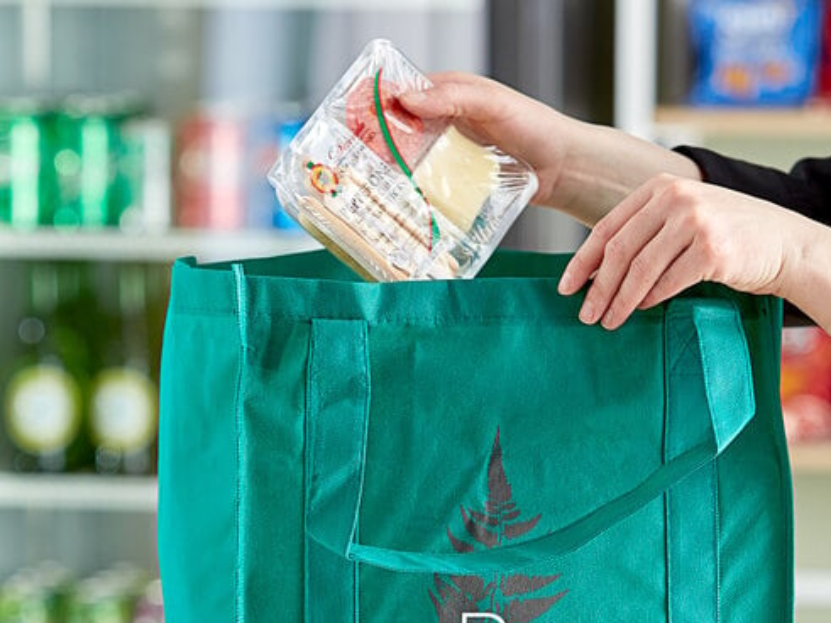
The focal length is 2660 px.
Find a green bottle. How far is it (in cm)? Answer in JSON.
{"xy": [126, 385], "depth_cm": 264.4}
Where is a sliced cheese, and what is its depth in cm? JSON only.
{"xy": [457, 176], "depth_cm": 145.7}
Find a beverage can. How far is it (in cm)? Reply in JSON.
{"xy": [210, 171], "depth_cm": 261.2}
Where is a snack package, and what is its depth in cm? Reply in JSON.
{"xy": [398, 178], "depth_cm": 142.9}
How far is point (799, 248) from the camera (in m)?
1.381
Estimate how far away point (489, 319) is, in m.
1.377
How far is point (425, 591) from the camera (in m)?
1.377
